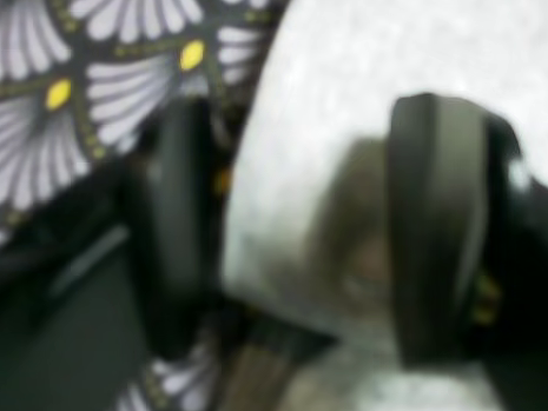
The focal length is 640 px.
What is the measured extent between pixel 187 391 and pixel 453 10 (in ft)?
0.322

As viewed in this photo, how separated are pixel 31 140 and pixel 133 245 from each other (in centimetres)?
5.7

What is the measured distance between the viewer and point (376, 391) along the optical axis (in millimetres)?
139

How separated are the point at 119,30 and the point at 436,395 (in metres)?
0.103

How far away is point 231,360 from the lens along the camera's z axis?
13.9cm

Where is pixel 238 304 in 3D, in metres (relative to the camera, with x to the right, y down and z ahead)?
(-0.007, 0.021, 0.139)

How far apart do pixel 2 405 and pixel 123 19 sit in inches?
3.50

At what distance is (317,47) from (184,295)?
0.179 ft

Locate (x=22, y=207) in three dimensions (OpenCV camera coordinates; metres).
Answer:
(-0.051, 0.000, 0.134)

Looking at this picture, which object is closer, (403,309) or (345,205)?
(403,309)

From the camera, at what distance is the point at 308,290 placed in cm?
11.7

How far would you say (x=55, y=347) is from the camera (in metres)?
0.075

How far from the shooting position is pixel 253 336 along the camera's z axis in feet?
0.455

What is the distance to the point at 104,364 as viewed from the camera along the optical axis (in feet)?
0.290

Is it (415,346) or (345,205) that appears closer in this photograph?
(415,346)

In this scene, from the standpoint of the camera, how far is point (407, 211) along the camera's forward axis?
0.299ft

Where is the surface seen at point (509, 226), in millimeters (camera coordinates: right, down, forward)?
(32, 3, 84)

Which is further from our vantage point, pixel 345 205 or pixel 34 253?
pixel 345 205

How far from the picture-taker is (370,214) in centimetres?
11.8

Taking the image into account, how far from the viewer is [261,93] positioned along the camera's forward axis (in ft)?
0.392

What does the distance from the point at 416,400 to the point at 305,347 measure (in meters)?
0.027
